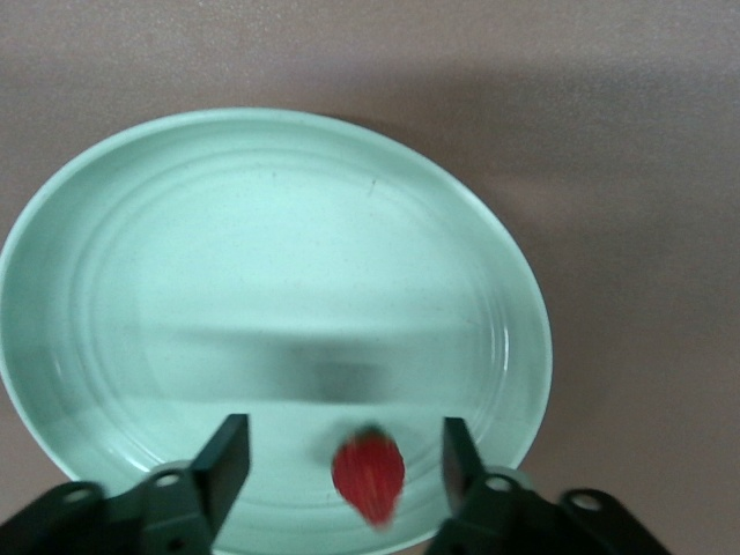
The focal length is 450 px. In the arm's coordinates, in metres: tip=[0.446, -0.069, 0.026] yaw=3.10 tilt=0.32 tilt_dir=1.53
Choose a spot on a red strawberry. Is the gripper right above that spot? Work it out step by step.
Red strawberry: at (368, 471)
Where the gripper would land: (349, 400)
Gap right in the image: about 0.008 m
Gap up in the image: about -0.027 m
Image right, in the arm's axes = (cos(yaw), sin(yaw)) = (cos(3.10), sin(3.10)) = (-0.999, 0.042)
Image up, in the arm's axes = (-sin(yaw), cos(yaw)) = (-0.042, -0.999)
Move = gap right * image right + gap up * image up = 0.008 * (-0.999, 0.042) + (-0.027) * (-0.042, -0.999) = (-0.007, 0.027) m
Goal = tip + move = (0.446, -0.069) + (-0.007, 0.027) = (0.439, -0.042) m
Distance to move = sqrt((-0.007)^2 + 0.027^2) = 0.028 m
Lined up (within 0.02 m)? 0.028 >= 0.02, so no
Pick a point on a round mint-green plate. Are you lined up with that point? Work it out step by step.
Round mint-green plate: at (281, 266)
Where the gripper would land: (349, 400)
Gap right in the image: about -0.023 m
Gap up in the image: about 0.062 m
Image right, in the arm's axes = (cos(yaw), sin(yaw)) = (cos(3.10), sin(3.10)) = (-0.999, 0.042)
Image up, in the arm's axes = (-sin(yaw), cos(yaw)) = (-0.042, -0.999)
Move = gap right * image right + gap up * image up = -0.023 * (-0.999, 0.042) + 0.062 * (-0.042, -0.999) = (0.020, -0.063) m
Goal = tip + move = (0.446, -0.069) + (0.020, -0.063) = (0.466, -0.132) m
Distance to move = sqrt(0.020^2 + (-0.063)^2) = 0.066 m
Lined up (within 0.02 m)? 0.066 >= 0.02, so no
